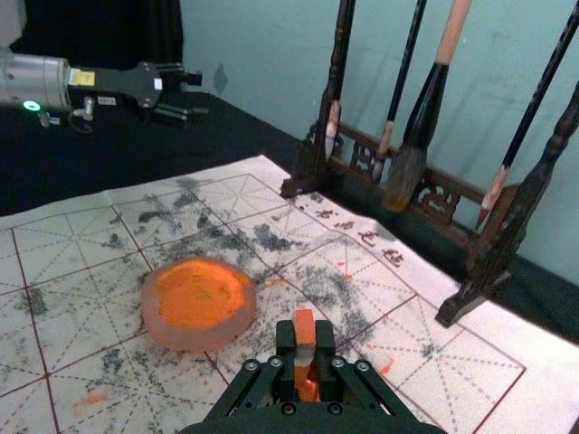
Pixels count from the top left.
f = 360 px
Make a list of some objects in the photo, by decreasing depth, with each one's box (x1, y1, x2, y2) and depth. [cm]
calligraphy brush: [325, 0, 356, 161], 42.5 cm
calligraphy brush: [384, 0, 471, 212], 33.0 cm
round orange dish: [141, 257, 256, 352], 29.0 cm
dark wooden brush stand: [281, 0, 579, 327], 28.8 cm

